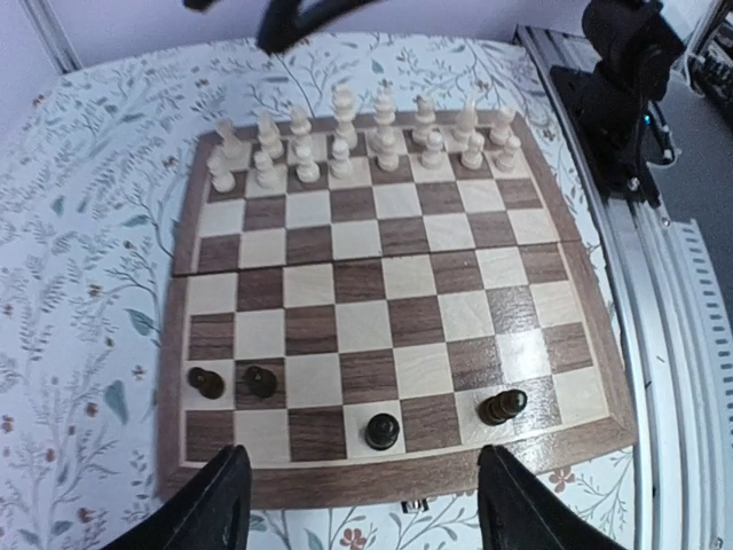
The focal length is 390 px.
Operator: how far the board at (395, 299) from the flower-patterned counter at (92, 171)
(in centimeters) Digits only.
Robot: 33.8
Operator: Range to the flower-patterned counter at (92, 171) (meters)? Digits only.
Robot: 0.330
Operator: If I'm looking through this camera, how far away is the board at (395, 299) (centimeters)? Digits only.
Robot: 23.0
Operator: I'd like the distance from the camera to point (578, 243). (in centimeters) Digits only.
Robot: 24.7
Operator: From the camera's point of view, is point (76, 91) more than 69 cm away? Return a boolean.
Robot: False
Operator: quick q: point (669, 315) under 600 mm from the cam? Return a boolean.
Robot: True
